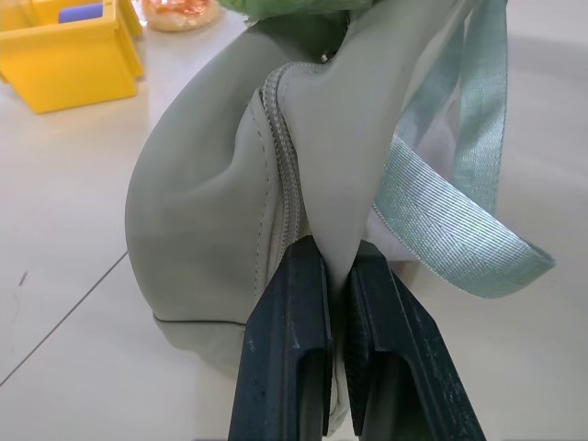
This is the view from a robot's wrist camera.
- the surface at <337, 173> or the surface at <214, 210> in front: The surface at <337, 173>.
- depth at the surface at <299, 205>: 0.094 m.
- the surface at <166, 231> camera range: 0.111 m.
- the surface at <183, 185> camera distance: 0.107 m.
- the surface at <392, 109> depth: 0.082 m.
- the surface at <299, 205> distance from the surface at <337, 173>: 0.018 m.
